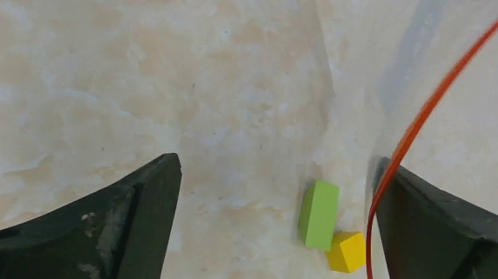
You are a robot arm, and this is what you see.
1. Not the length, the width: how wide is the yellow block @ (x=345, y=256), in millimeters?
31 millimeters.
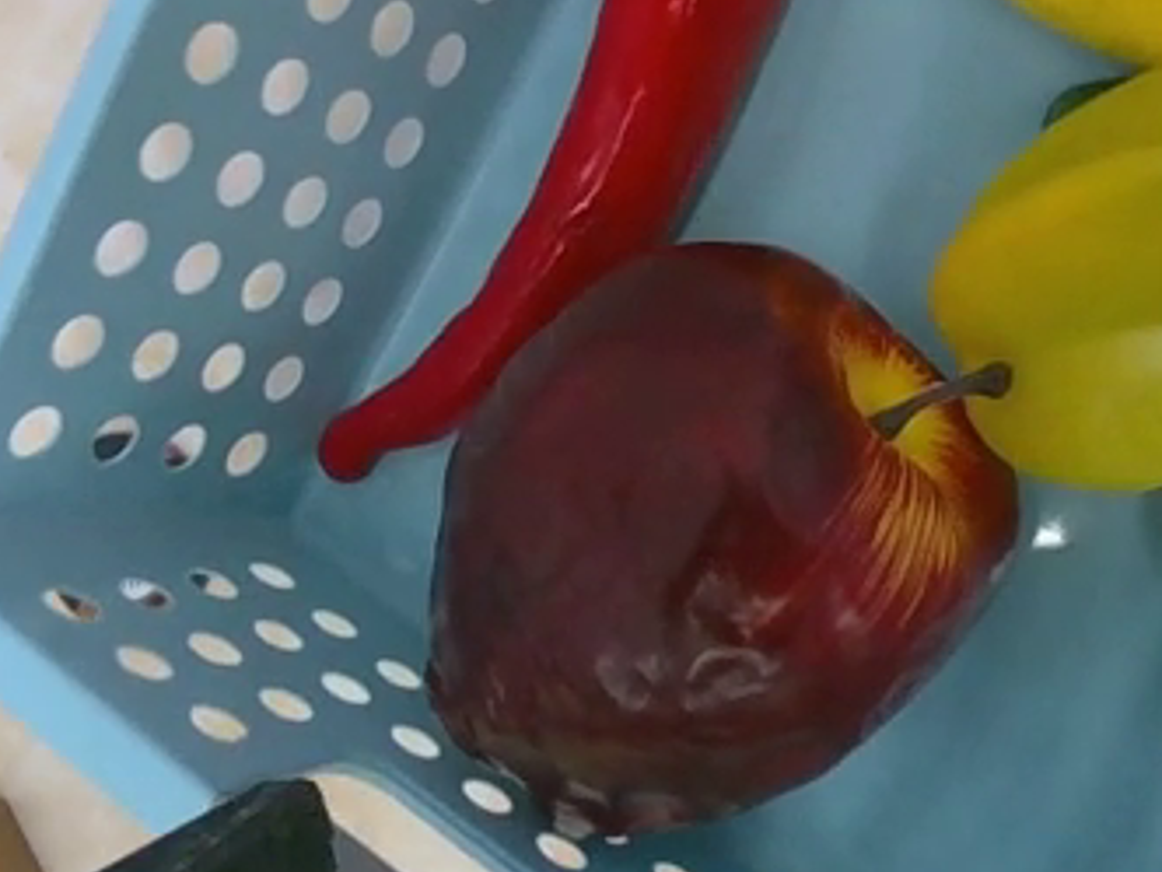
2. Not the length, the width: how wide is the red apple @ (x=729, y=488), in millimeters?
67 millimeters.
